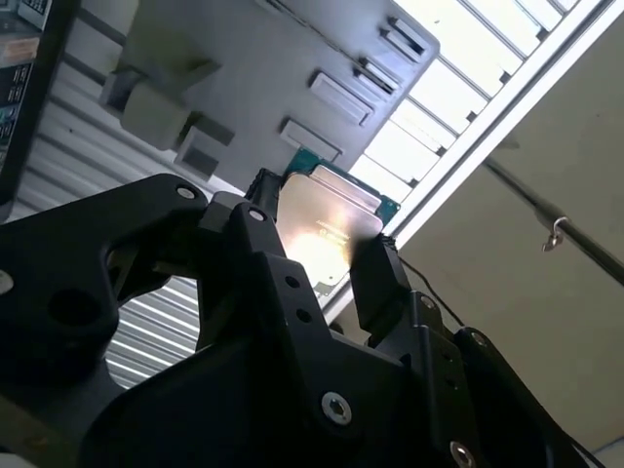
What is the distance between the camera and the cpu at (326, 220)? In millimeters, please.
144 mm
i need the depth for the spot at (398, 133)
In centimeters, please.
36 cm
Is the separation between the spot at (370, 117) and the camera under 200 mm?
no
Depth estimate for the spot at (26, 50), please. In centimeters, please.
29 cm
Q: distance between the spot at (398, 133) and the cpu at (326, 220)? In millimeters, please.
243 mm
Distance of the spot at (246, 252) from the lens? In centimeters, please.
9 cm
